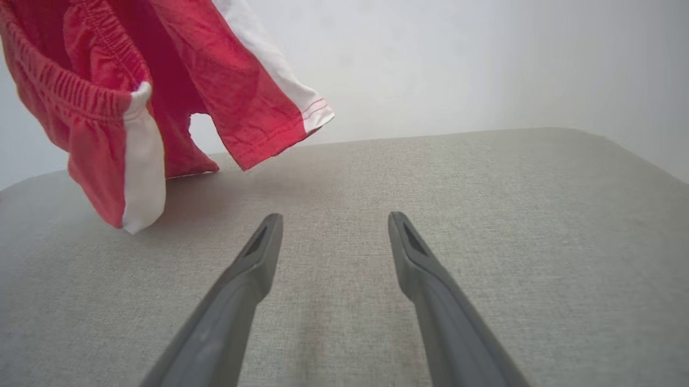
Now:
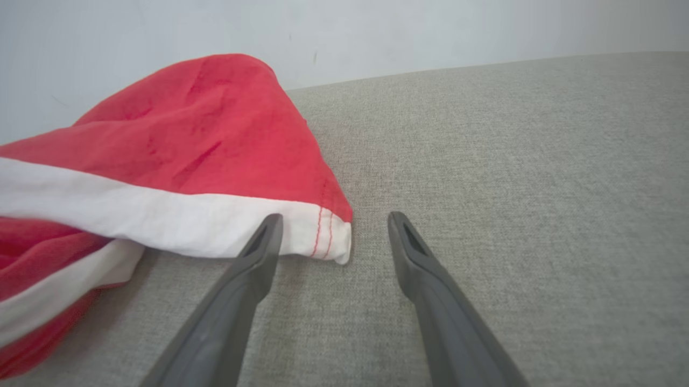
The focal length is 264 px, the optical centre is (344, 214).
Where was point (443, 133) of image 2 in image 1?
[380, 190]
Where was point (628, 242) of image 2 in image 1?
[473, 255]
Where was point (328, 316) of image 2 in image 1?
[301, 299]
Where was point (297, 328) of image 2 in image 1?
[282, 306]
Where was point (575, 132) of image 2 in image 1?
[461, 190]
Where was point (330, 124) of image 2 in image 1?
[306, 181]
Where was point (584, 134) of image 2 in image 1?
[466, 192]
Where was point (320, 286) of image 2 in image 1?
[297, 283]
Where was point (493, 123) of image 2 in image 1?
[413, 184]
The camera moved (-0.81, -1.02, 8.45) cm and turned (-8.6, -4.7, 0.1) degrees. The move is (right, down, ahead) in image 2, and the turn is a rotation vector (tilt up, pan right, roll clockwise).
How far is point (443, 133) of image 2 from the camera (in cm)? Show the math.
Match in image 1: (380, 190)
Lens distortion: small
With the camera's turn undone = (380, 190) rotated by (8.6, 4.7, -0.1) degrees = (404, 148)
Shift in x = 404 − 443 = -39 px
Pixels from centre = 404 − 344 = 60 px
Depth = (focal length × move right − pixels from centre × move ahead) ÷ shift = (264 × (-0.81) − 60 × 8.45) ÷ (-39) = (-213.84 − 507) ÷ (-39) = -720.84 ÷ (-39) = 18.5 cm
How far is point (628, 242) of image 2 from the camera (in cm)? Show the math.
Match in image 1: (473, 255)
Lens distortion: too large to triangulate
Estimated depth ≈ 10.5 cm
